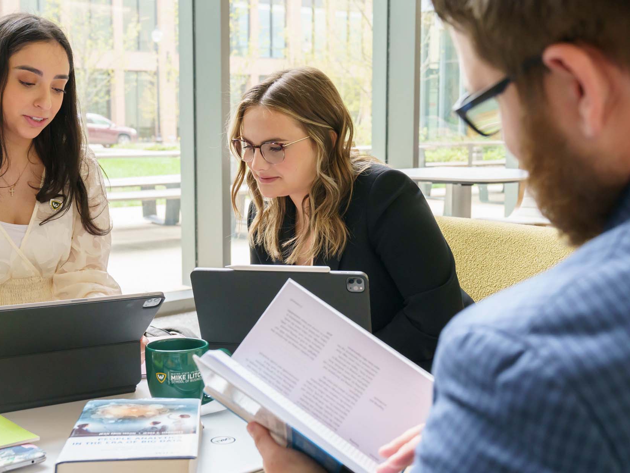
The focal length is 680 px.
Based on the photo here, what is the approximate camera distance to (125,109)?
12.2ft

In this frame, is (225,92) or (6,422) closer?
(6,422)

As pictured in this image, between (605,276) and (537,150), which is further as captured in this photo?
(537,150)

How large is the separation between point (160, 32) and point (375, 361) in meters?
3.21

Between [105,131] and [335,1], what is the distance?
5.90ft

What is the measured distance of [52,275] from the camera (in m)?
1.97

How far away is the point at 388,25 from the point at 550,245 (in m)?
3.14

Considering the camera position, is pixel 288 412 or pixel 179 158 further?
pixel 179 158

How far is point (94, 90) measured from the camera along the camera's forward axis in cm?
357

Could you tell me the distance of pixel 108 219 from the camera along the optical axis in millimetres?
2092

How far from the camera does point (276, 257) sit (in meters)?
2.07

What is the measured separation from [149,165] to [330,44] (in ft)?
4.91

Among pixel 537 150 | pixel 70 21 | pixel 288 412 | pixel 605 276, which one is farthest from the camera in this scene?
pixel 70 21

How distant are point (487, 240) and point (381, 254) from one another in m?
0.48

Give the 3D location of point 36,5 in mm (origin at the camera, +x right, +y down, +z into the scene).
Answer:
(-1377, -1139, 3344)

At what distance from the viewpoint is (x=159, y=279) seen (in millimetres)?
3925

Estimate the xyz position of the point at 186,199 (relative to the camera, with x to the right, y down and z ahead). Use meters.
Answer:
(-0.73, -0.21, 3.85)

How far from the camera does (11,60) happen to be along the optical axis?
1.84 metres

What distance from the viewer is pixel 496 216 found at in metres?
5.27

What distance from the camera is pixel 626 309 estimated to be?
45cm

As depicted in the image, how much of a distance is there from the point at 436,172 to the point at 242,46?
1.42 meters

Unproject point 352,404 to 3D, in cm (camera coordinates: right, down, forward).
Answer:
(5, 22, 91)

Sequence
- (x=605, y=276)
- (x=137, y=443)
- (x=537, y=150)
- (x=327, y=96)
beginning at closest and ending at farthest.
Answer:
(x=605, y=276) → (x=537, y=150) → (x=137, y=443) → (x=327, y=96)
